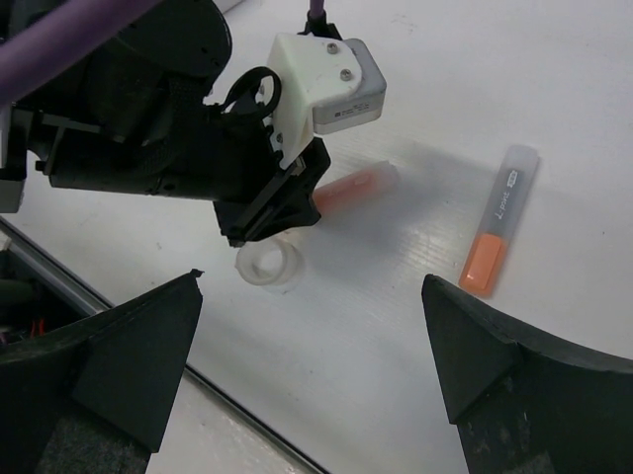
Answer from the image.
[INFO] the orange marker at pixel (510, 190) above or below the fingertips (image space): above
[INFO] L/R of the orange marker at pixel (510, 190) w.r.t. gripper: right
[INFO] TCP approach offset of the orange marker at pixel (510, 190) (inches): 5.1
